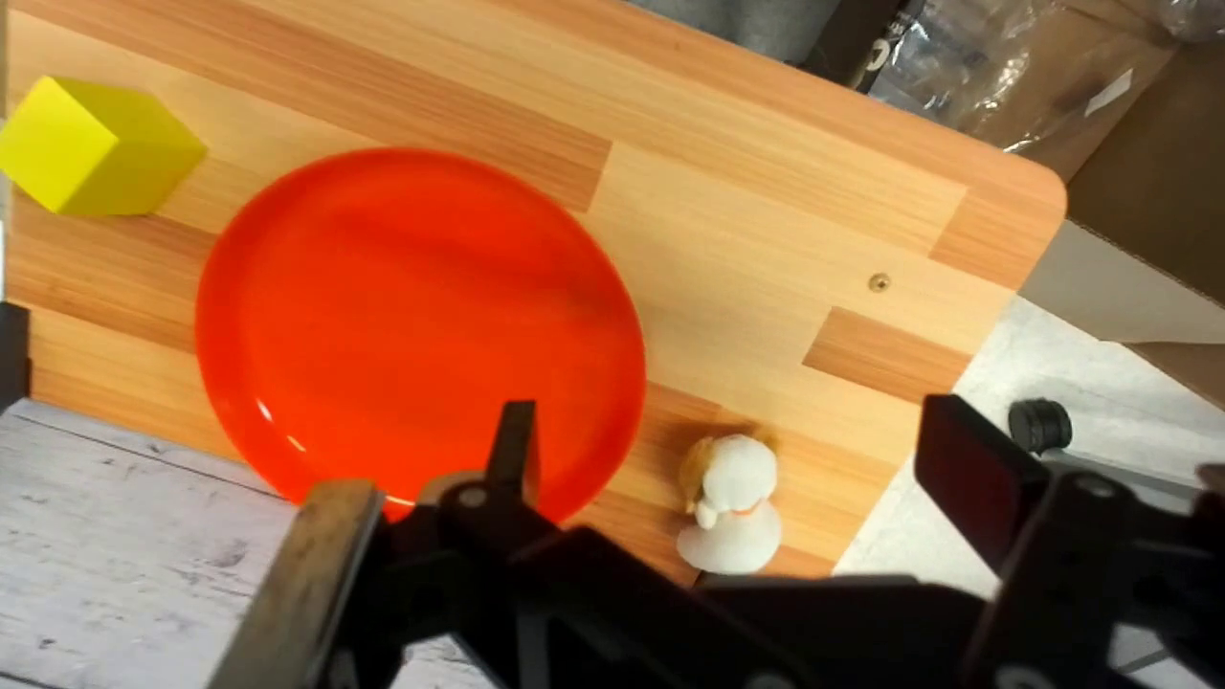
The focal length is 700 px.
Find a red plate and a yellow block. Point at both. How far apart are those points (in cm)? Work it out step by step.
Red plate: pixel (422, 326), depth: about 30.7 cm
Yellow block: pixel (100, 148), depth: about 24.1 cm
Offset in the image plane: about 11.0 cm
Depth offset = 30.7 - 24.1 = 6.6 cm
Total distance = sqrt(offset in the image plane^2 + depth offset^2) = sqrt(11.0^2 + 6.6^2) = 12.8 cm
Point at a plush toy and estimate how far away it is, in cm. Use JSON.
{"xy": [736, 499], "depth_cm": 30.7}
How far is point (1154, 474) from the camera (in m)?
1.047
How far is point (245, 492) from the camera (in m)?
0.335
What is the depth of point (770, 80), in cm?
26.0
